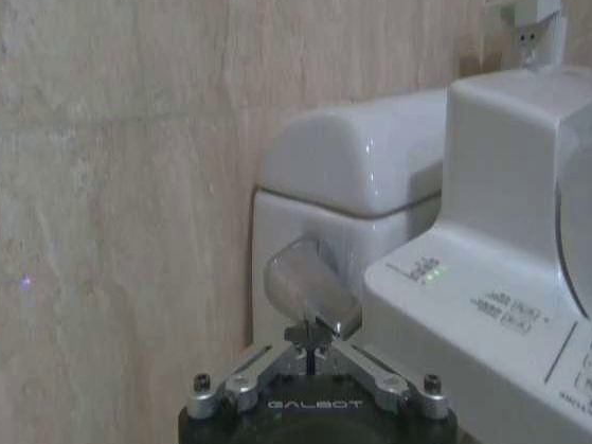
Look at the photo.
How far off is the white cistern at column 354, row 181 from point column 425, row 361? 12.5 cm
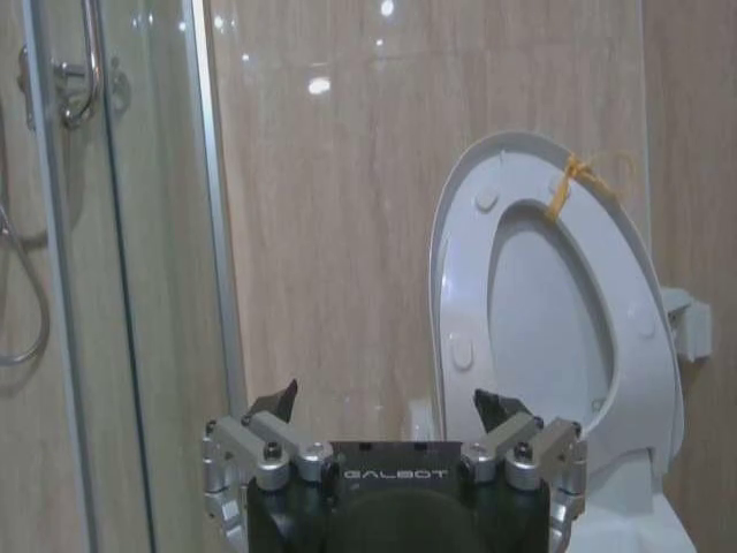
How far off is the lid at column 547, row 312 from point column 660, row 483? 27.3 cm
